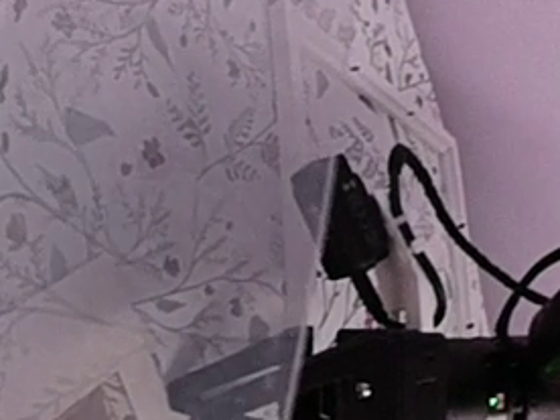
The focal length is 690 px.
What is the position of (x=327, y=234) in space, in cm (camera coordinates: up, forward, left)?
(-1.1, 31.4, -2.2)

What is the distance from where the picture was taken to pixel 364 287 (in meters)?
0.312

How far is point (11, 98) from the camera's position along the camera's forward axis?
286 millimetres

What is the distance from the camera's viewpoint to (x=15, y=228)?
0.268 metres

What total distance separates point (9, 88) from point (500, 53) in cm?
63.9

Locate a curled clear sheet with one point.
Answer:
(120, 378)

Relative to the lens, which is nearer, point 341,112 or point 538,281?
point 341,112

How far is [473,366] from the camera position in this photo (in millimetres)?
299

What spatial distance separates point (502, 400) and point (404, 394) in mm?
77

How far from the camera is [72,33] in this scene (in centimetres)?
32.5

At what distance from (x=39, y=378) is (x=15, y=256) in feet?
0.174

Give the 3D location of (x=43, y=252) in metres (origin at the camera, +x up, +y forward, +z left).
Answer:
(-0.017, 0.269, 0.096)

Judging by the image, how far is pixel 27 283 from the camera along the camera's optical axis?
0.261m

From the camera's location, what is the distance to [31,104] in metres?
0.293

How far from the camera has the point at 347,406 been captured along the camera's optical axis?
249mm

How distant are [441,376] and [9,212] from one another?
0.188 meters
